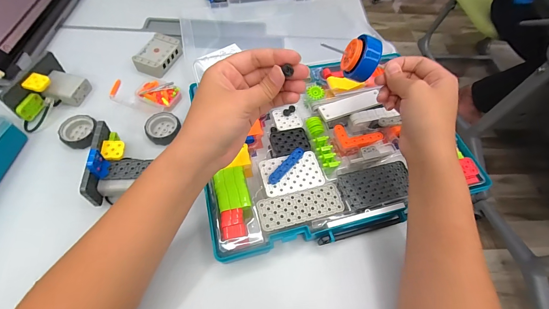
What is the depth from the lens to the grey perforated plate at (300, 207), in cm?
31.5
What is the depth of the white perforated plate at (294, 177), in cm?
33.5
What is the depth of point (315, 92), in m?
0.41
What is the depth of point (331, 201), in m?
0.35
